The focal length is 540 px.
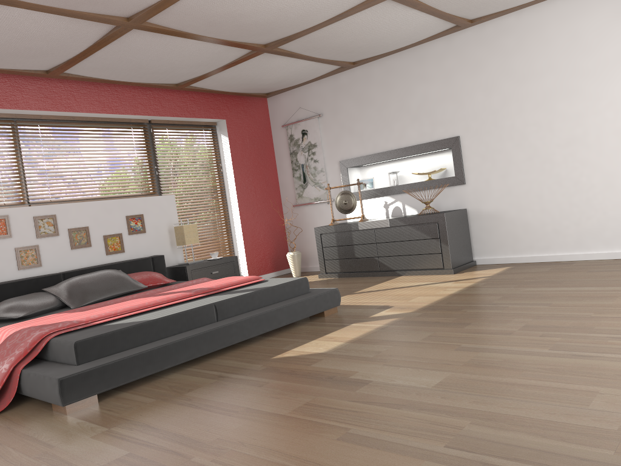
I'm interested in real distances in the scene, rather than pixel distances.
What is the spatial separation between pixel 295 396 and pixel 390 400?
45cm

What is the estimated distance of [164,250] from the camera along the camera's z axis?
5.86 meters

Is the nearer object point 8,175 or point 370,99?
point 8,175

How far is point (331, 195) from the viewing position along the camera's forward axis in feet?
22.5

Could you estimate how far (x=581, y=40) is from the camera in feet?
15.8

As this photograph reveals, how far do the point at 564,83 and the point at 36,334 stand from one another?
15.5 feet

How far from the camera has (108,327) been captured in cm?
306

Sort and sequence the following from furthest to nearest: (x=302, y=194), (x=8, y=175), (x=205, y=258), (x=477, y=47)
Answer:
(x=302, y=194)
(x=205, y=258)
(x=477, y=47)
(x=8, y=175)

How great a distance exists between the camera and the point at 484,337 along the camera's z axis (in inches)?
114

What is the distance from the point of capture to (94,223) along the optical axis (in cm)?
530

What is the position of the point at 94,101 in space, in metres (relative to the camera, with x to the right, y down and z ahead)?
(-2.21, -1.34, 5.51)

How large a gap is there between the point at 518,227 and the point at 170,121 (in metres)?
4.06

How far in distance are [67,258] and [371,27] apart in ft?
11.5

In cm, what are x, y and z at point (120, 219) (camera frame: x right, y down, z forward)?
(-195, -14, 551)

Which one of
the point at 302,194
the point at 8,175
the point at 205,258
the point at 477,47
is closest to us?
the point at 8,175

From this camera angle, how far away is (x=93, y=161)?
18.4 feet

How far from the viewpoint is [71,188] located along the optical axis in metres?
5.44

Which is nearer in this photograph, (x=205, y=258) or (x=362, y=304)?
(x=362, y=304)

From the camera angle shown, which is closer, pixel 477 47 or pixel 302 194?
pixel 477 47

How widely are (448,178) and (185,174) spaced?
10.2 feet

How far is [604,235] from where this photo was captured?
487 centimetres

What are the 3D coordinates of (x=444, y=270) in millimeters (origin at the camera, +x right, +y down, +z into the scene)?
(1321, 374, 5313)

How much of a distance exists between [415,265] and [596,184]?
1.82m
